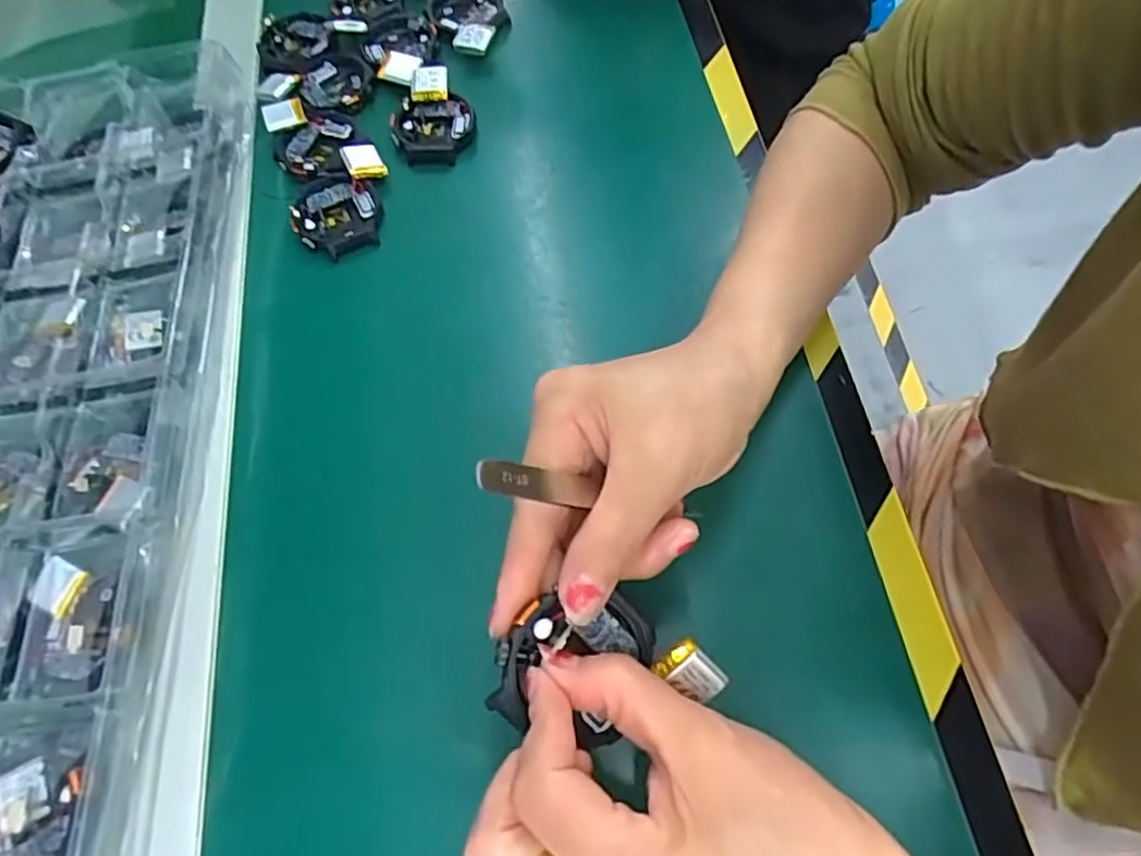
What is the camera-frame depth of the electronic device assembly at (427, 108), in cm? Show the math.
Opposite edges: (433, 64), (433, 164)
True size across the line of sight ~ 6.0 cm
Size in the image = 164 - 64 = 100 px
Focal length ~ 670 px
Distance from the camera = focal length * true size / size in the image = 670 * 6.0 / 100 = 40.2 cm
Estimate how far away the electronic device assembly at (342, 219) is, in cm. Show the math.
Opposite edges: (289, 218), (383, 218)
True size across the line of sight ~ 5.2 cm
Size in the image = 383 - 289 = 94 px
Distance from the camera = focal length * true size / size in the image = 670 * 5.2 / 94 = 37.1 cm
